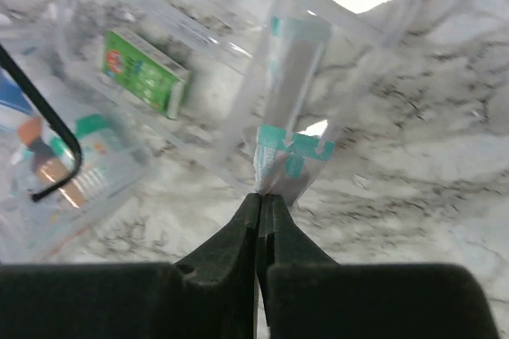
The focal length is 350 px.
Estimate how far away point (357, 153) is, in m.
0.21
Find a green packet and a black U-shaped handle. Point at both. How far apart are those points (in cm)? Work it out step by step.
Green packet: at (133, 63), depth ~ 22.7 cm
Black U-shaped handle: at (8, 64), depth ~ 20.8 cm
Gap across the image ~ 6.8 cm
Depth gap = 22.7 - 20.8 = 1.9 cm
Straight-line distance = sqrt(gap across the image**2 + depth gap**2) = sqrt(6.8**2 + 1.9**2) = 7.1 cm
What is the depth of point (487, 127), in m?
0.17
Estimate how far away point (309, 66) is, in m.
0.19
